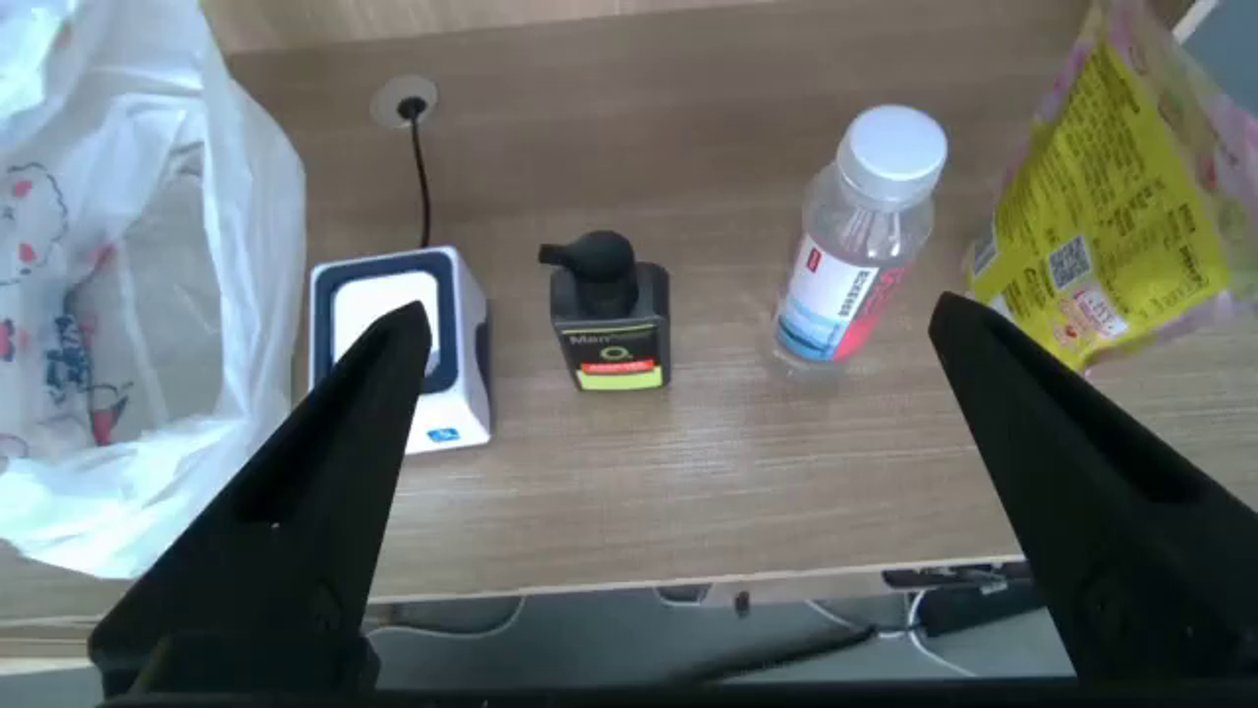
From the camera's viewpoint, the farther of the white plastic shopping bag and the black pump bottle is the white plastic shopping bag.
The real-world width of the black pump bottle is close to 6.3cm.
